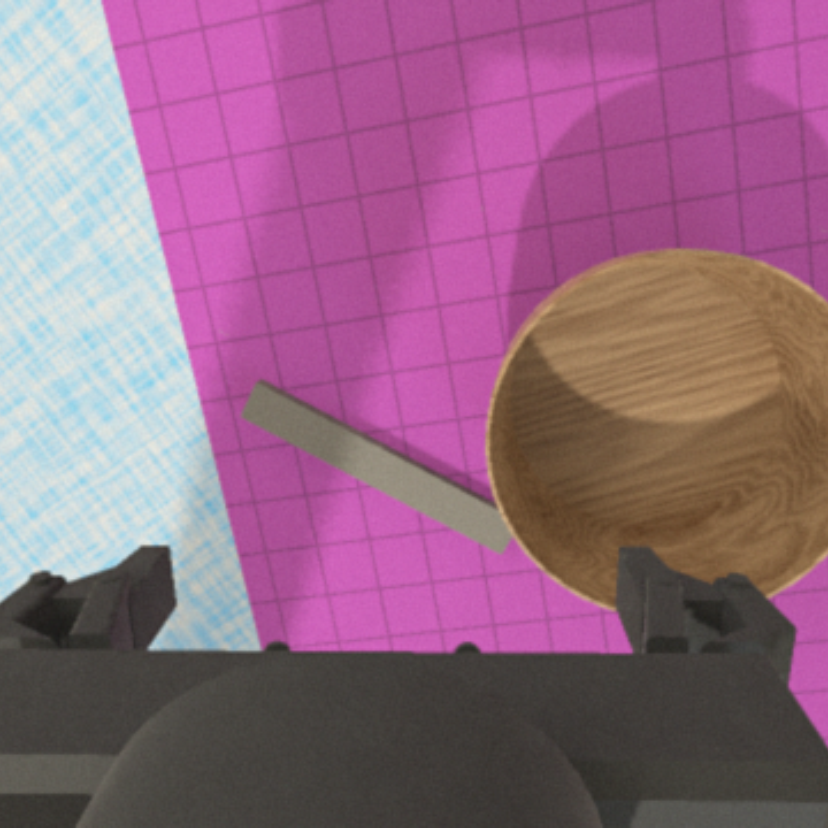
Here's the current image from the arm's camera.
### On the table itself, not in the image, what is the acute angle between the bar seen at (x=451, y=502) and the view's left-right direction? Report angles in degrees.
27°

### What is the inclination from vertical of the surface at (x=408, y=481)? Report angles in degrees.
89°

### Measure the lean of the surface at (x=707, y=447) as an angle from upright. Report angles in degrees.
90°

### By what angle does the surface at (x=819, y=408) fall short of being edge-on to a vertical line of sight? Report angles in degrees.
6°

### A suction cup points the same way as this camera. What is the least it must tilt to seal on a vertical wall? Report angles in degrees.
75°

